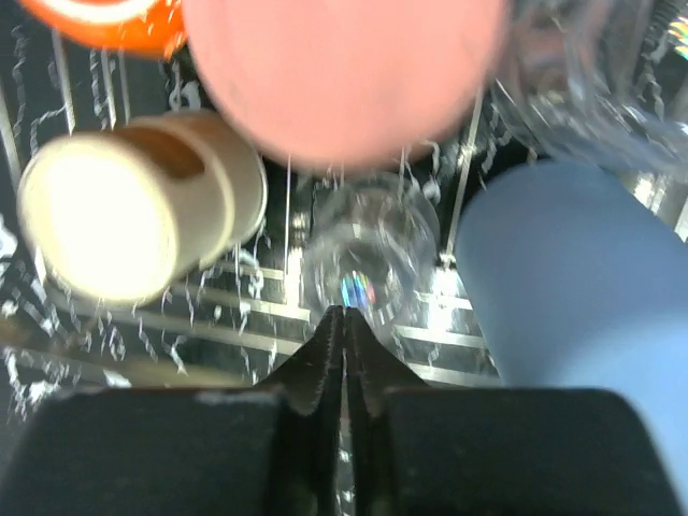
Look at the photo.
To nest the orange mug at (144, 27) onto the salmon-pink tumbler at (345, 83), which horizontal direction must the orange mug at (144, 27) move as the camera sees it: left or right?
Answer: right
Using column numbers that increase to the right, is the column of the orange mug at (144, 27) the smaller number compared with the light blue cup at (574, 274)?
Answer: yes
For the beige cup at (127, 206) and the salmon-pink tumbler at (345, 83) to be equally far from the camera by moving only the beige cup at (127, 206), should the beige cup at (127, 206) go away from the camera or toward the camera?
Answer: toward the camera
If I drag the beige cup at (127, 206) straight away from the salmon-pink tumbler at (345, 83), which way does it move in the image, left or right?
Answer: left
Should the photographer's focus distance for the orange mug at (144, 27) be set nearer or farther compared with that for the salmon-pink tumbler at (345, 83)?
Answer: farther
If the photo is cropped starting at the lower edge, would the orange mug at (144, 27) be removed before the light blue cup at (574, 274)?
Answer: no
